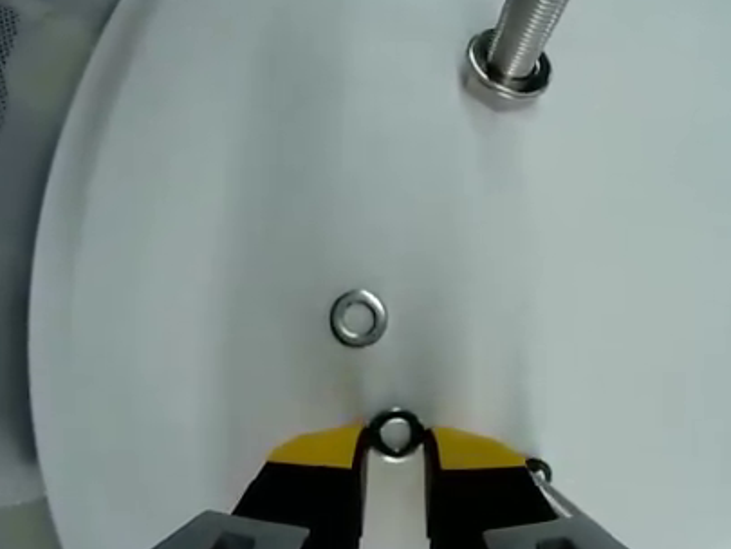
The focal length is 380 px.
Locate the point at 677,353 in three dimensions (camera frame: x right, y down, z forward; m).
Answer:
(0.134, 0.035, 0.122)

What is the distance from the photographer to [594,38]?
14.8 centimetres

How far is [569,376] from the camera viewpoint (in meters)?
0.124

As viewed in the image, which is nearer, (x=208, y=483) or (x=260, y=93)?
(x=208, y=483)

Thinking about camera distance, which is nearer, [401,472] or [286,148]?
[401,472]

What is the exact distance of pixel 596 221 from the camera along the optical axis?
133 mm

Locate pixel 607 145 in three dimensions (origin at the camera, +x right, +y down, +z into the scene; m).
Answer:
(0.106, -0.057, 0.138)

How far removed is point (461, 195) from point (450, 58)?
67mm

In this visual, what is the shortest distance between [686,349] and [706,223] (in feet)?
0.210

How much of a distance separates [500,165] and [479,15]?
0.086 meters

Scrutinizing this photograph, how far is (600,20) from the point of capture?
5.94 inches

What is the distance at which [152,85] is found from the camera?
152mm

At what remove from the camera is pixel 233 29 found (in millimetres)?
155

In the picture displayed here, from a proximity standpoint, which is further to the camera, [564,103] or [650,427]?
[564,103]

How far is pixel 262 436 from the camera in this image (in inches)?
4.94

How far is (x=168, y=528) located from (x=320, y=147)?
0.171 metres

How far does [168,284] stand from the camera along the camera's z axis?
135 millimetres

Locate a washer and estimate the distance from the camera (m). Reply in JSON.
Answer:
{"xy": [396, 432], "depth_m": 0.123}
